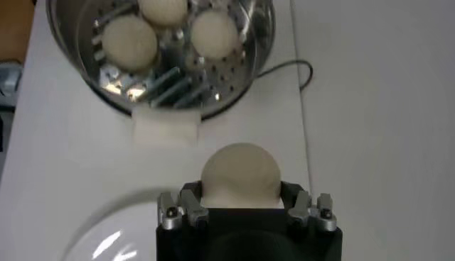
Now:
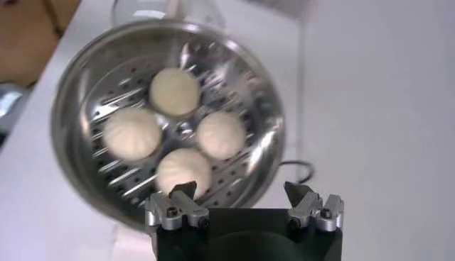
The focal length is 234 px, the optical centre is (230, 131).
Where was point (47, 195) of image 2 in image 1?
[70, 128]
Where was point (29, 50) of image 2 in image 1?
[16, 30]
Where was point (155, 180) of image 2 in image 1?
[160, 84]
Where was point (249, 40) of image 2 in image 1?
out of view
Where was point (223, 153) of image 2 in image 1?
[219, 48]
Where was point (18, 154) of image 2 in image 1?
[34, 96]
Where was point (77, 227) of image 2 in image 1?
[104, 151]
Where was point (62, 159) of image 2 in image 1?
[69, 58]
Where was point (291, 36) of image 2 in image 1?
out of view
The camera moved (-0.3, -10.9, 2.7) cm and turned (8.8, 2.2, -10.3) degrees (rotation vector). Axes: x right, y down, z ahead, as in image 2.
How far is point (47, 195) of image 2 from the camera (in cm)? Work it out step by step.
Match in image 1: (70, 128)
Lens distortion: small
With the camera's turn undone = (70, 128) rotated by (-8.8, -2.2, 10.3) degrees = (56, 134)
Shift in y = 134 - 195 = -61 px
Pixels from centre = 134 - 131 = 3 px
Depth = (focal length * move down - pixels from centre * move ahead) / shift = (234 * (-10.9) - 3 * 2.7) / (-61) = (-2550.6 - 8.1) / (-61) = -2558.7 / (-61) = 41.9 cm
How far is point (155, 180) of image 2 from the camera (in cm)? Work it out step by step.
Match in image 1: (160, 84)
Lens distortion: small
With the camera's turn undone = (160, 84) rotated by (-8.8, -2.2, 10.3) degrees = (158, 108)
Shift in y = 108 - 180 = -72 px
Pixels from centre = 108 - 131 = -23 px
Depth = (focal length * move down - pixels from centre * move ahead) / shift = (234 * (-10.9) - (-23) * 2.7) / (-72) = (-2550.6 - (-62.1)) / (-72) = -2488.5 / (-72) = 34.6 cm
